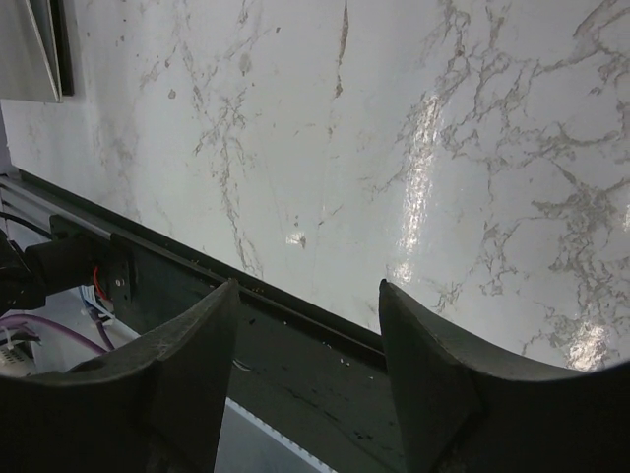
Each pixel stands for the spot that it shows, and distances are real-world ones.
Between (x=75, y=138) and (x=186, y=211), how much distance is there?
0.214 meters

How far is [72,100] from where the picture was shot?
44.2 centimetres

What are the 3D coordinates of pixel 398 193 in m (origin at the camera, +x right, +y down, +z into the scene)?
(0.052, -0.027, 0.235)

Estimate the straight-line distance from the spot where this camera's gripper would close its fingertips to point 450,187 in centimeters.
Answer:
11.5

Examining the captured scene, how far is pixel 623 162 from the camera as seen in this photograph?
0.169 m

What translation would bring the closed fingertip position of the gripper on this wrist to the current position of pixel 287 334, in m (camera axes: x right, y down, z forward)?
(-0.019, 0.060, 0.171)

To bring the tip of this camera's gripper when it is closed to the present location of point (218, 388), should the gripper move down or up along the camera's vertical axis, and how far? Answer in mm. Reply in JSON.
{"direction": "down", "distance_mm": 26}

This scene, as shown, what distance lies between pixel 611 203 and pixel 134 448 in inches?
8.16

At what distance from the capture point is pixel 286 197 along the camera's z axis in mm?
288

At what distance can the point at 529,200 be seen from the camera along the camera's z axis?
0.638 feet

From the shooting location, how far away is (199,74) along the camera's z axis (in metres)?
0.311

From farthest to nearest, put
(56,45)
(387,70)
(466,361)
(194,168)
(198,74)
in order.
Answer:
(56,45)
(194,168)
(198,74)
(387,70)
(466,361)

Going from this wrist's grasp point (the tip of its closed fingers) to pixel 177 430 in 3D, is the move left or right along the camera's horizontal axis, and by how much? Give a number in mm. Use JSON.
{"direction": "left", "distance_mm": 28}

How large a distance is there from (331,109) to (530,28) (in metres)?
0.115

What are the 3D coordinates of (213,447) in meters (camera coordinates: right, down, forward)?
(-0.029, 0.061, 0.111)

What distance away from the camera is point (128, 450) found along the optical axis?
0.063m

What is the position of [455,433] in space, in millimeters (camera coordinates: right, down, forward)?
(27, 37, 72)

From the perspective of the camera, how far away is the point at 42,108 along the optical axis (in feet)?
1.614

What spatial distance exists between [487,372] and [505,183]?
16.0 centimetres

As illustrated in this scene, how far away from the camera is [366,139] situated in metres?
0.239

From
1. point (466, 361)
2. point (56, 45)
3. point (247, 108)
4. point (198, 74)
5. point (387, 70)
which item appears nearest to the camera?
point (466, 361)

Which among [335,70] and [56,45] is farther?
[56,45]

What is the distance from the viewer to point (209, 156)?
1.074 feet

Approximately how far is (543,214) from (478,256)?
1.57 inches

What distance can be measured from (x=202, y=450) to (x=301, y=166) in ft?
0.670

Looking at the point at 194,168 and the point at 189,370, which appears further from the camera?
the point at 194,168

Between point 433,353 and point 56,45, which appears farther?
point 56,45
